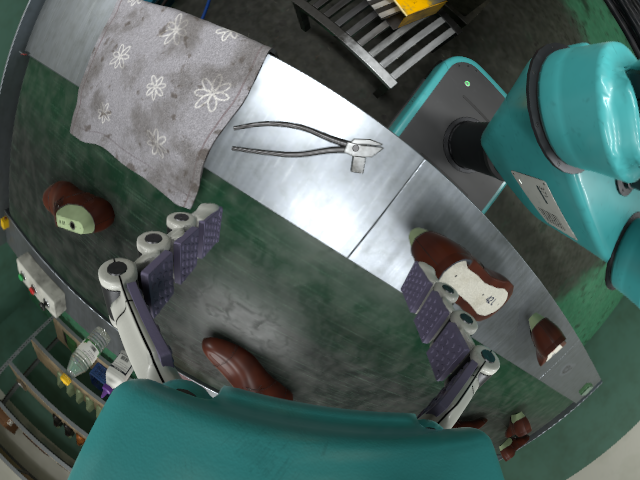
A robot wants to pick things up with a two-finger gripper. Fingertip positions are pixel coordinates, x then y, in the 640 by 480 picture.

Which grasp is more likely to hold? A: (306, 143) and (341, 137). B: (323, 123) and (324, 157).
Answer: B

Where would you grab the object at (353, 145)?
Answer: [[300, 164], [308, 117]]

